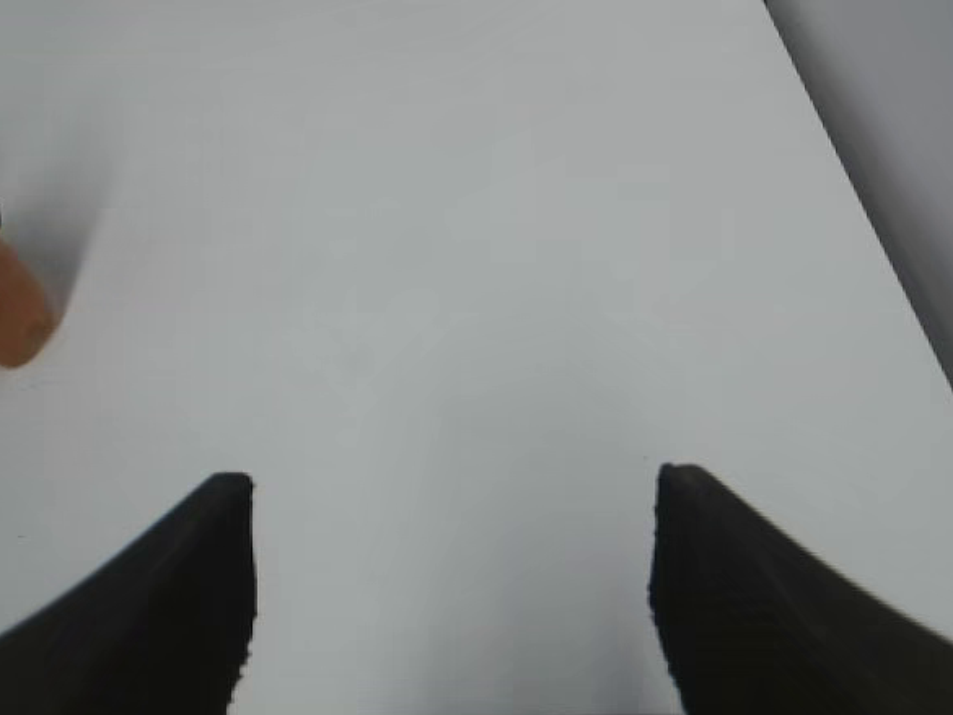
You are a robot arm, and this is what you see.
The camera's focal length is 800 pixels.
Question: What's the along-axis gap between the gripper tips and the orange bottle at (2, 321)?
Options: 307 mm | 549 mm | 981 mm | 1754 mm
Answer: 307 mm

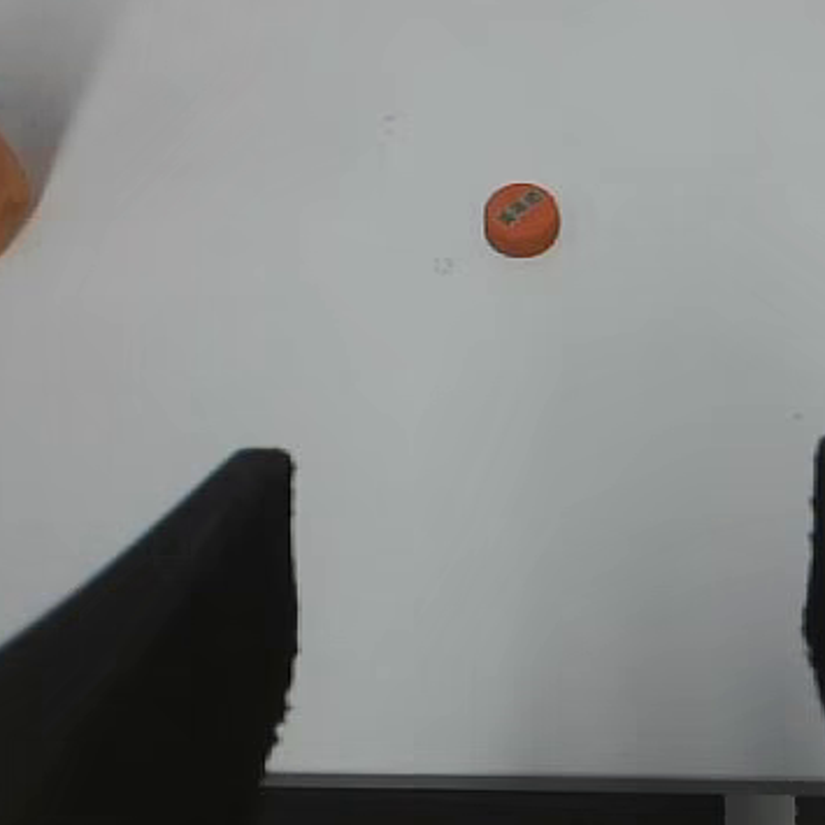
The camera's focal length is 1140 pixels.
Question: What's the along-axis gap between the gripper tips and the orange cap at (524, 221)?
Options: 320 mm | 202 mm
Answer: 320 mm

